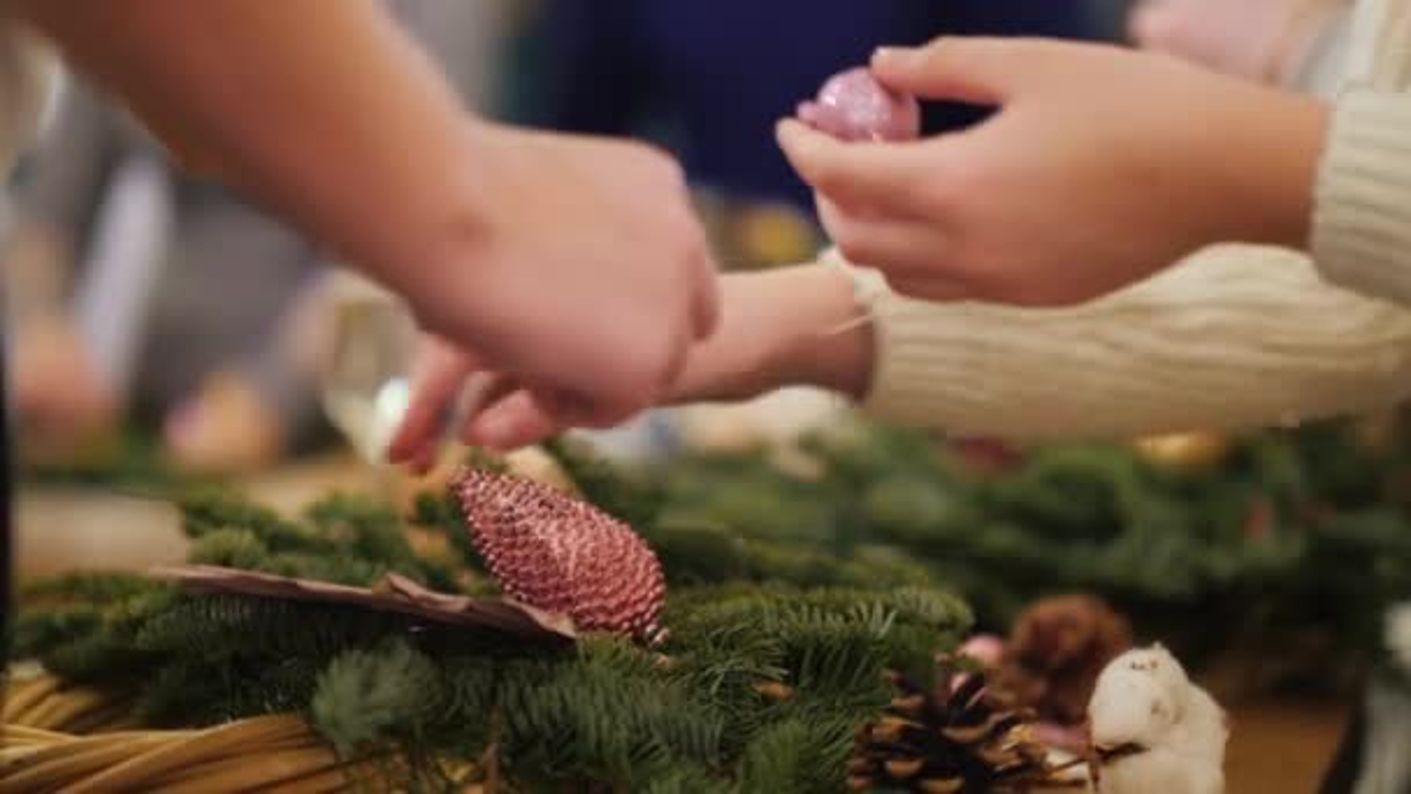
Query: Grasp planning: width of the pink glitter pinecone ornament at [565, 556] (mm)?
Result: 38 mm
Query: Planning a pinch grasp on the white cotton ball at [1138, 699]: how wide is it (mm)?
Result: 38 mm
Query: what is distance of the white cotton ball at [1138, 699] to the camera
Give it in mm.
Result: 893 mm
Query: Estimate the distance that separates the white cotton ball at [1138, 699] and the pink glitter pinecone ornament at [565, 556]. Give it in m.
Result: 0.193 m
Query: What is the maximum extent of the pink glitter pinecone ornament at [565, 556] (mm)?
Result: 79 mm
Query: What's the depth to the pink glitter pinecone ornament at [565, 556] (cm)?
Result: 88.9 cm
